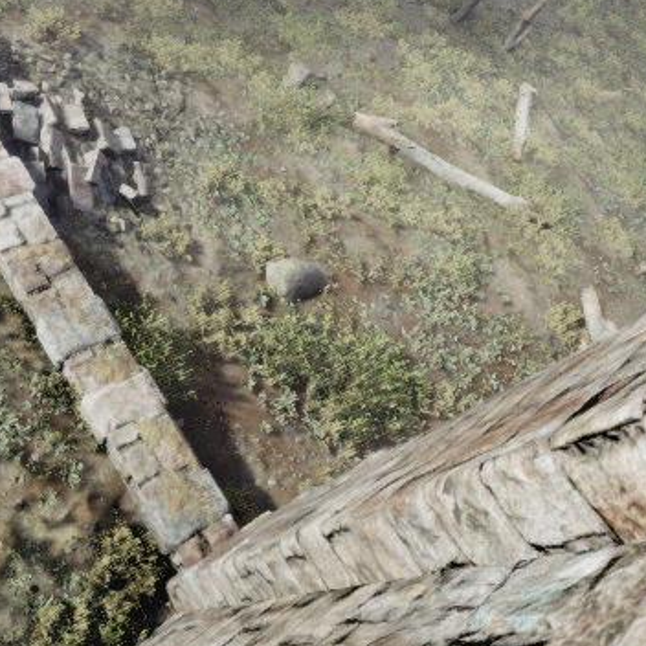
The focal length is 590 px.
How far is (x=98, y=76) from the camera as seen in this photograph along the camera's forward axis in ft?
34.1

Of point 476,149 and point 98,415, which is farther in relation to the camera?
point 476,149

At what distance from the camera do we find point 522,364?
1099 cm

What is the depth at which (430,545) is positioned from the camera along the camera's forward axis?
2.49 meters

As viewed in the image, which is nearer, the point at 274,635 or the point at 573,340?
the point at 274,635

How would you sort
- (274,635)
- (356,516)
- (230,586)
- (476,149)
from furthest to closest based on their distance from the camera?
(476,149), (230,586), (274,635), (356,516)

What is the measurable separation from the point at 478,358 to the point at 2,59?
973 centimetres

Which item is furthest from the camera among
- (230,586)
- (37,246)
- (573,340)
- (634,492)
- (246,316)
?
(573,340)

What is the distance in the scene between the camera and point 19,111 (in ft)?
27.6

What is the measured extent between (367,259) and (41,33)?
23.8ft

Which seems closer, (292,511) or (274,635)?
(274,635)

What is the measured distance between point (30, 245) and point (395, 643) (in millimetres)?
6882

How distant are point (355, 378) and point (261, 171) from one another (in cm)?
492

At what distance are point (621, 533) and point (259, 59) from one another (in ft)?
43.8

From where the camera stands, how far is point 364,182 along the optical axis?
40.7ft

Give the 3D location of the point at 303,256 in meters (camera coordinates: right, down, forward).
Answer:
(-0.40, -1.23, 10.76)

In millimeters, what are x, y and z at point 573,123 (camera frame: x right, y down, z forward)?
(6939, -5634, 17402)

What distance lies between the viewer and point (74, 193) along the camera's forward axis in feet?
28.1

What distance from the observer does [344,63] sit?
1442 centimetres

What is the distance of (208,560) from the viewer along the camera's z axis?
5841 mm

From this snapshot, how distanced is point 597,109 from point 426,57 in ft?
22.1

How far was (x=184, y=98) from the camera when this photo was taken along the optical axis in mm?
11558

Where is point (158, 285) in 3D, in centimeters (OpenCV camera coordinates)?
(-258, -59, 889)
